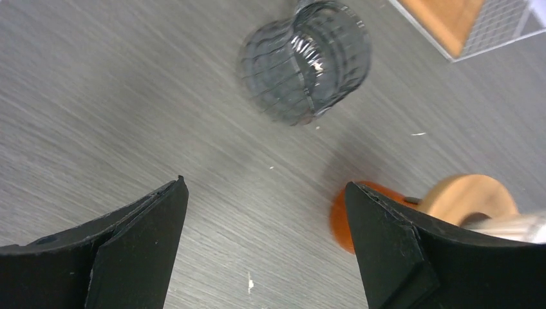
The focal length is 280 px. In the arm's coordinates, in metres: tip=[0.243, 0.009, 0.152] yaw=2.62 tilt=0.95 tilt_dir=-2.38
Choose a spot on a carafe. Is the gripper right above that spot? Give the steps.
Carafe: at (277, 67)
Spot straight below the gripper: (216, 176)
Error right in the picture ≈ 0.037 m
Error up in the picture ≈ 0.094 m
Picture right, in the arm's axes = (cos(yaw), sin(yaw)) = (cos(2.62), sin(2.62)) = (-0.867, 0.498)
Picture up, in the arm's axes = (-sin(yaw), cos(yaw)) = (-0.498, -0.867)
Move = error right * picture right + error up * picture up = 0.037 * (-0.867, 0.498) + 0.094 * (-0.498, -0.867) = (-0.079, -0.063) m
Target = tip + move = (0.243, 0.009) + (-0.079, -0.063) = (0.164, -0.054) m
Length of the move = sqrt((-0.079)^2 + (-0.063)^2) = 0.101 m
Lined up (within 0.02 m)? 0.101 >= 0.02, so no
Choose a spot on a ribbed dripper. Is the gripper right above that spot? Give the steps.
Ribbed dripper: at (306, 61)
Spot straight below the gripper: (216, 176)
Error right in the picture ≈ 0.097 m
Error up in the picture ≈ 0.127 m
Picture right, in the arm's axes = (cos(yaw), sin(yaw)) = (cos(2.62), sin(2.62)) = (-0.867, 0.498)
Picture up, in the arm's axes = (-sin(yaw), cos(yaw)) = (-0.498, -0.867)
Move = error right * picture right + error up * picture up = 0.097 * (-0.867, 0.498) + 0.127 * (-0.498, -0.867) = (-0.147, -0.062) m
Target = tip + move = (0.243, 0.009) + (-0.147, -0.062) = (0.096, -0.053) m
Length of the move = sqrt((-0.147)^2 + (-0.062)^2) = 0.160 m
Lined up (within 0.02 m)? 0.160 >= 0.02, so no
